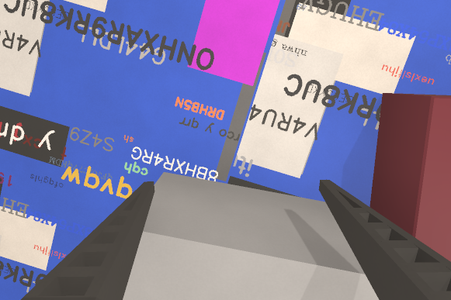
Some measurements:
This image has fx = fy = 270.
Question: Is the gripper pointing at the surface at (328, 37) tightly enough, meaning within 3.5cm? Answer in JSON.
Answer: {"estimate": false}

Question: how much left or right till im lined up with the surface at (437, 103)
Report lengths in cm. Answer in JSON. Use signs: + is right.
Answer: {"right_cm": 8.5}

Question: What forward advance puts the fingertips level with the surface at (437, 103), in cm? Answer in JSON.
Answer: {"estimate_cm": 0.6}

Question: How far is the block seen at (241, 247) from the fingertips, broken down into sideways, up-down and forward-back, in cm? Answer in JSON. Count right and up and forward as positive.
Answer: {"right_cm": 0.0, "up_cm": -1.3, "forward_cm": -2.2}

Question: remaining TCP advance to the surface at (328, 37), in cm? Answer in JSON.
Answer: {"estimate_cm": 5.2}

